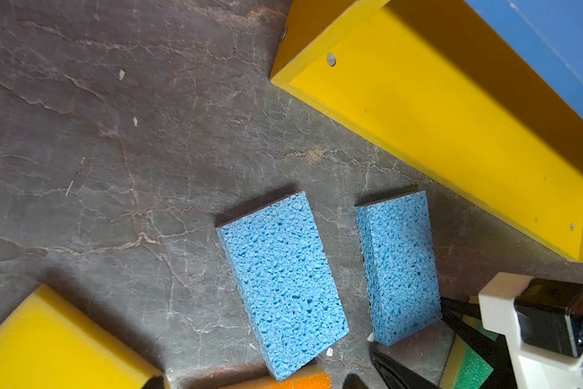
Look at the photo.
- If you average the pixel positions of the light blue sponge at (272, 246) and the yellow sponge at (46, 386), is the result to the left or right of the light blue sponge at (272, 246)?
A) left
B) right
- A
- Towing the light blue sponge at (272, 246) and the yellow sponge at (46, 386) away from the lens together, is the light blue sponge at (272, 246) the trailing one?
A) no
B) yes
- A
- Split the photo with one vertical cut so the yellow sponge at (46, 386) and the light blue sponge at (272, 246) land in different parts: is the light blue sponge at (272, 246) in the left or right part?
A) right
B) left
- A
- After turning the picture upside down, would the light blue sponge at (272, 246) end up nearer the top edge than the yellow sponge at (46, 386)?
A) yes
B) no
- B
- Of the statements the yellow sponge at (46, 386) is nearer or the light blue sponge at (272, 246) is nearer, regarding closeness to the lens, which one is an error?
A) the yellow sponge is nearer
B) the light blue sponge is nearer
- B
